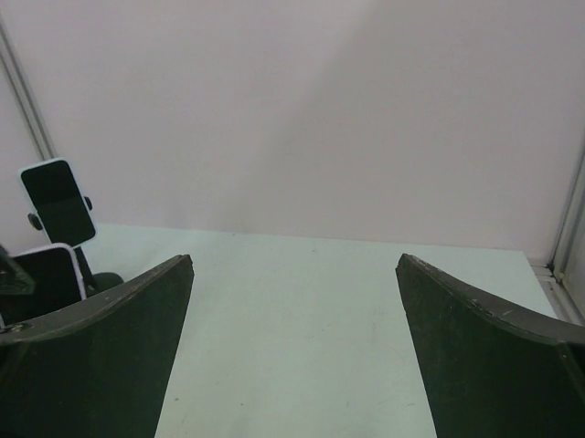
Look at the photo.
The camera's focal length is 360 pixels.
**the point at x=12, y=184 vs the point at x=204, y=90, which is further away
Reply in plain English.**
The point at x=12, y=184, by depth.

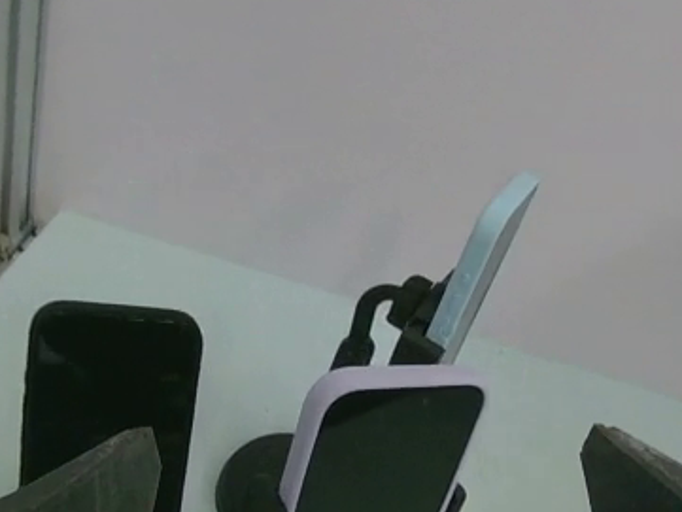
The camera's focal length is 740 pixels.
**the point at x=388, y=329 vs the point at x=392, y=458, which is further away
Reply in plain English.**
The point at x=388, y=329, by depth.

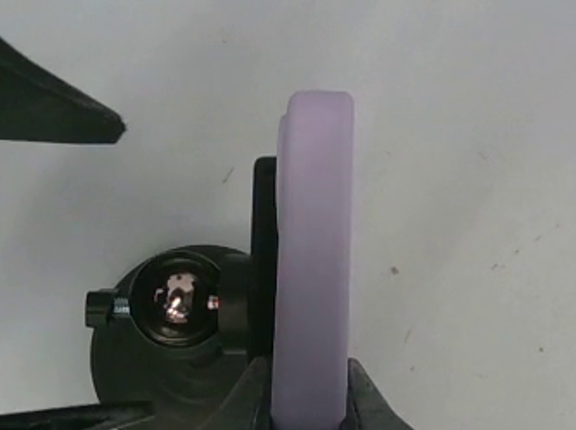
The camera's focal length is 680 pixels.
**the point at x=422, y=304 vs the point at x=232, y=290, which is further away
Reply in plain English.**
The point at x=422, y=304, by depth.

